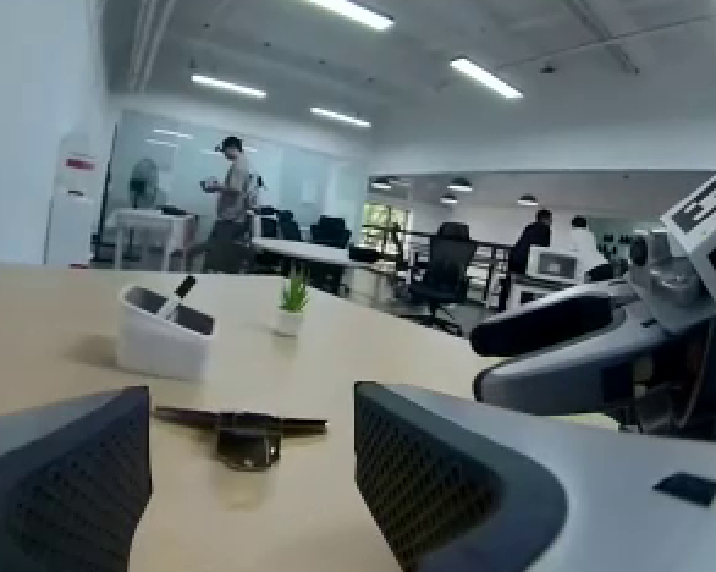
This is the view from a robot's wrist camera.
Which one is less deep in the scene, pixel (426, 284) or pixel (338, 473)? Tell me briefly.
That's pixel (338, 473).
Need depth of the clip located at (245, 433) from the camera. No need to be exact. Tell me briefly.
That's 1 foot.
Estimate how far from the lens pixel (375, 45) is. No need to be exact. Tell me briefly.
I'd estimate 16 feet.
